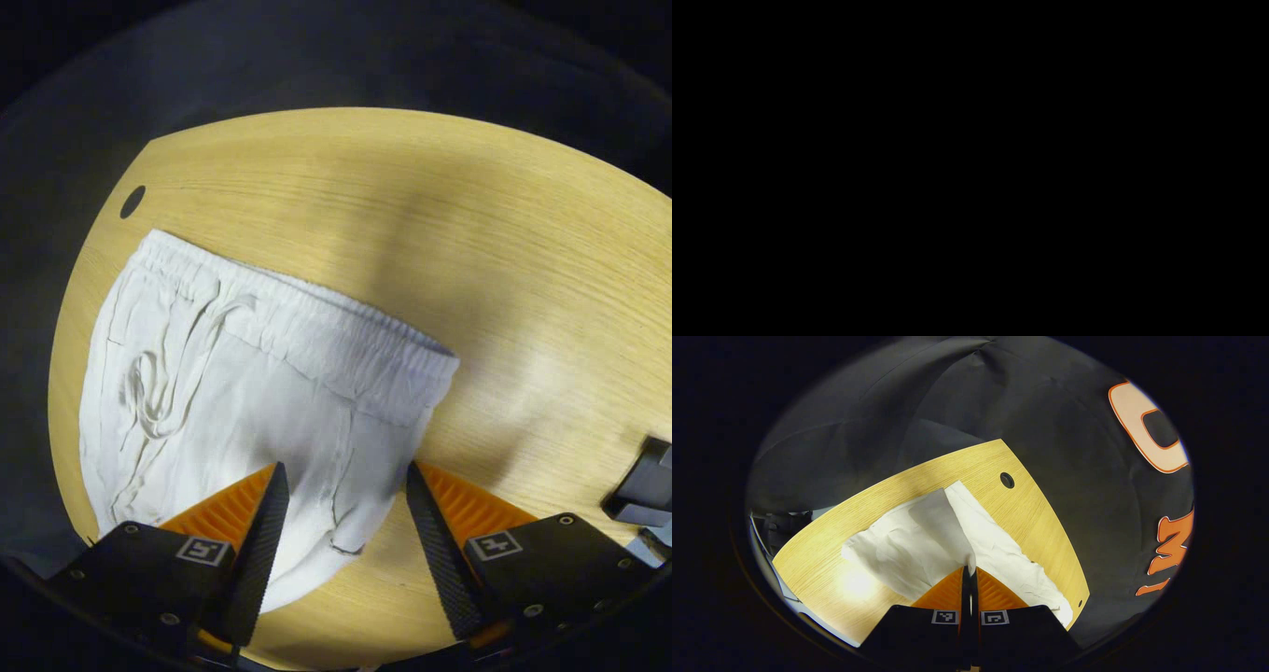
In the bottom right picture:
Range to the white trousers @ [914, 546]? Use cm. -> 22.8 cm
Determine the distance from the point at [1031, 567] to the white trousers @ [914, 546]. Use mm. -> 323 mm
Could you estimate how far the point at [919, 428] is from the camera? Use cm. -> 45.5 cm
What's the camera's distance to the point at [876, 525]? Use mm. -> 218 mm
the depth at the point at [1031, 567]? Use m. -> 0.367 m
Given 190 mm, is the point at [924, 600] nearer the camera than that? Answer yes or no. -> yes
